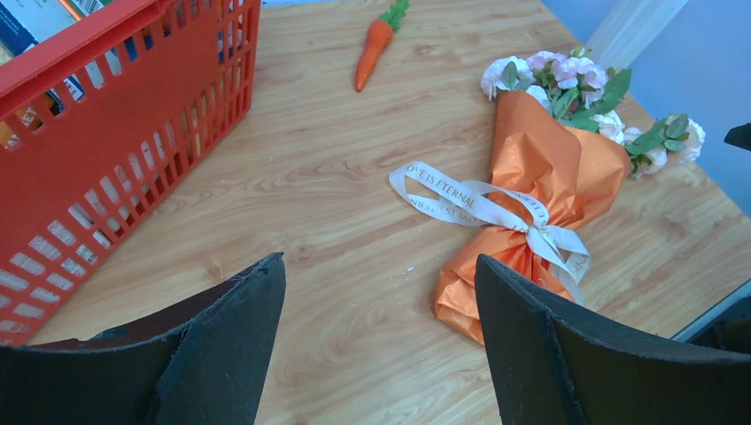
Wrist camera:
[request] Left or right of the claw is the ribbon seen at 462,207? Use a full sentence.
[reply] Horizontally, the ribbon seen at 462,207 is offset from the gripper to the right.
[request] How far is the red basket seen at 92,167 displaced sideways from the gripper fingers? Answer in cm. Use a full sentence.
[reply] The left/right gap between the gripper fingers and the red basket seen at 92,167 measures 22 centimeters left.
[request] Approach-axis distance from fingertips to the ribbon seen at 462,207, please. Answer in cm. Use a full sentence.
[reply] For the fingertips to be even with the ribbon seen at 462,207, the arm must advance 22 centimeters.
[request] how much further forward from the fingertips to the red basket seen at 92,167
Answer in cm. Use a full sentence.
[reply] For the fingertips to be even with the red basket seen at 92,167, the arm must advance 13 centimeters.
